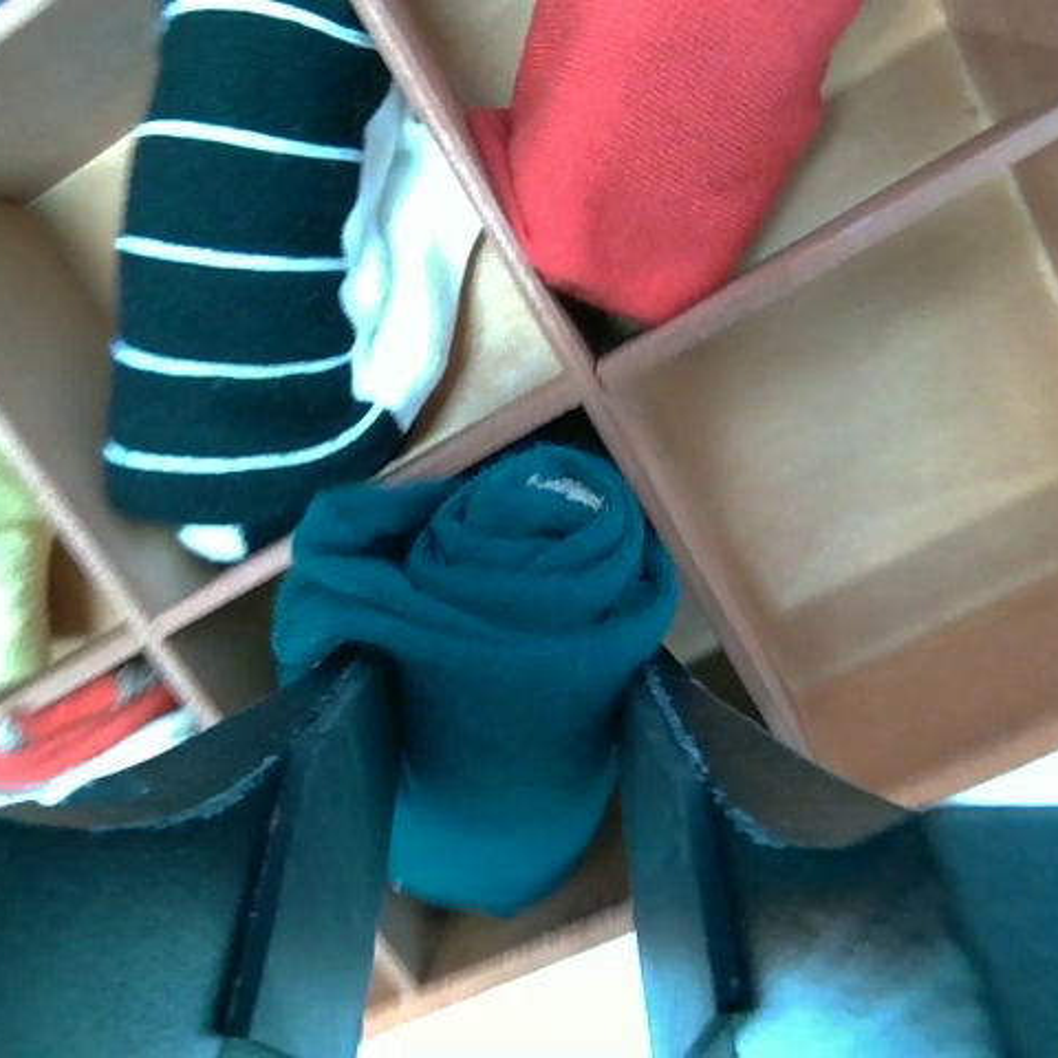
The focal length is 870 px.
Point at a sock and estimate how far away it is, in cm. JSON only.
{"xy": [662, 120], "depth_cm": 11.7}
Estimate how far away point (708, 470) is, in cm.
17.4
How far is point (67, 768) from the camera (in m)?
0.15
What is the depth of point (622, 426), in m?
0.13
